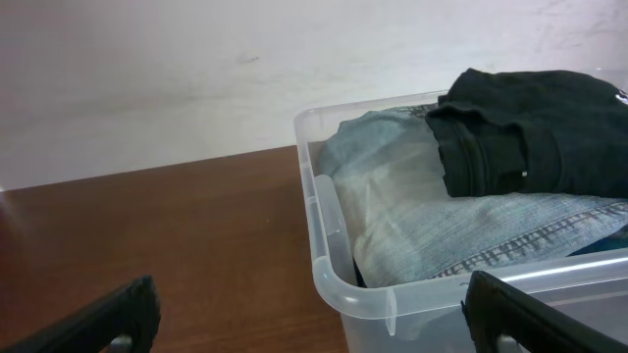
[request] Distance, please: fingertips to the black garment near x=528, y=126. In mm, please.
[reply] 184 millimetres
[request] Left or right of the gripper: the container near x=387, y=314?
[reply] Right
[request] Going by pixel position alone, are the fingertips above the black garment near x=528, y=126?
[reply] No
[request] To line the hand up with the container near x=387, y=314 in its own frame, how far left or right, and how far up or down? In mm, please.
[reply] Right by 32 millimetres, then down by 44 millimetres
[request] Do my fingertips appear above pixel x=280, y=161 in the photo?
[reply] No
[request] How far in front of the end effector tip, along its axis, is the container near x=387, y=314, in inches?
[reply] 1.1 inches
